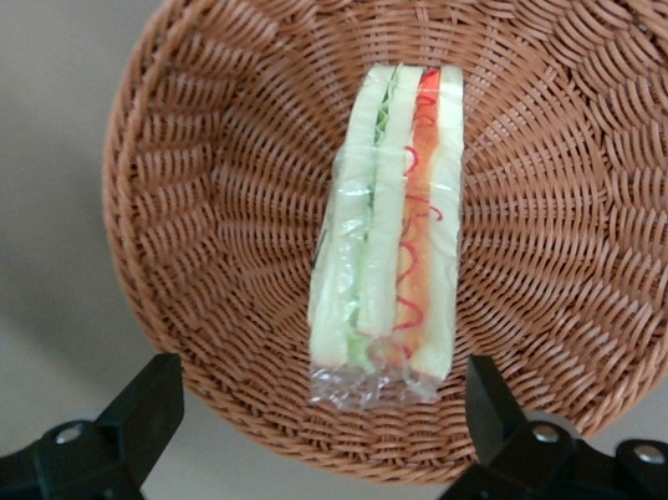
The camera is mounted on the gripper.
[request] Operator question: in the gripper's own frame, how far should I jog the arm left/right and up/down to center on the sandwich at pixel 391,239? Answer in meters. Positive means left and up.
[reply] -0.022, 0.038
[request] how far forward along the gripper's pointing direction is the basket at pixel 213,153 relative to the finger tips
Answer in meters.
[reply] 0.124
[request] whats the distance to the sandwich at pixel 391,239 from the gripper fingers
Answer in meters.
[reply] 0.048
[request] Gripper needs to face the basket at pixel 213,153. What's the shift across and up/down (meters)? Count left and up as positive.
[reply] 0.073, 0.064
